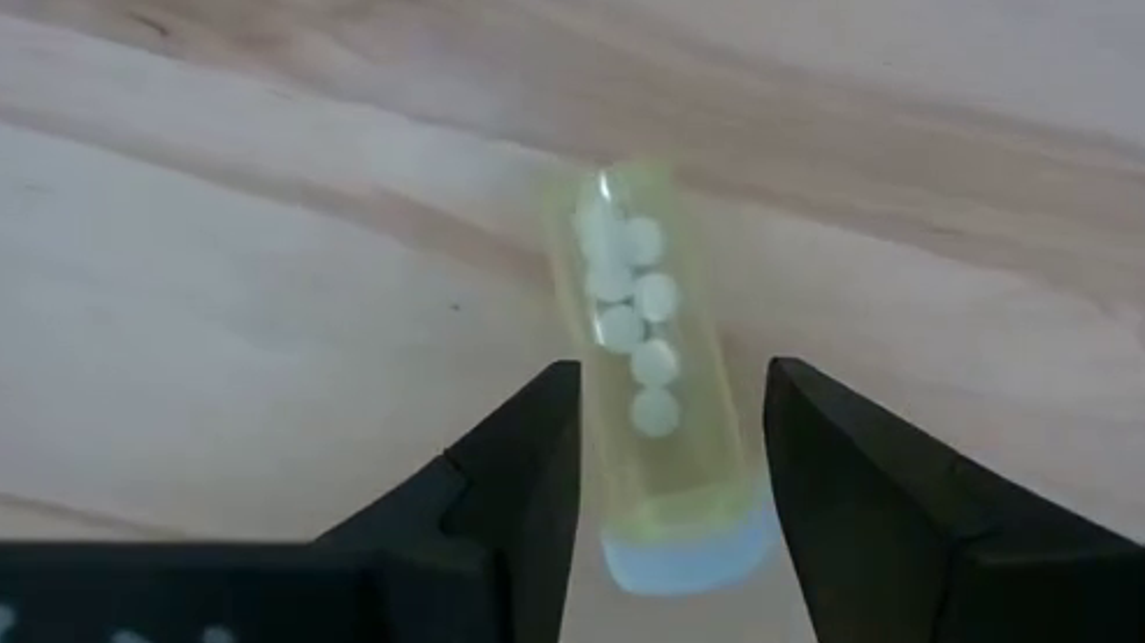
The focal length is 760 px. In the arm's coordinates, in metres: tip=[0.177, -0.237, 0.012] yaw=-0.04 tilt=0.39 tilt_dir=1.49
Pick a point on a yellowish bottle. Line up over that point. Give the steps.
Yellowish bottle: at (651, 388)
Spot straight below the gripper: (671, 375)
Gap right in the image ≈ -0.004 m
Gap up in the image ≈ -0.003 m
Image right, in the arm's axes = (cos(yaw), sin(yaw)) = (cos(-0.04), sin(-0.04)) = (0.999, -0.040)
Image up, in the arm's axes = (-sin(yaw), cos(yaw)) = (0.040, 0.999)
Move = gap right × image right + gap up × image up = -0.004 × (0.999, -0.040) + (-0.003) × (0.040, 0.999) = (-0.004, -0.003) m
Target = tip + move = (0.177, -0.237) + (-0.004, -0.003) = (0.173, -0.240) m
Length of the move = √((-0.004)² + (-0.003)²) = 0.005 m
Lined up before the move (within 0.02 m)? 0.005 < 0.02, so yes
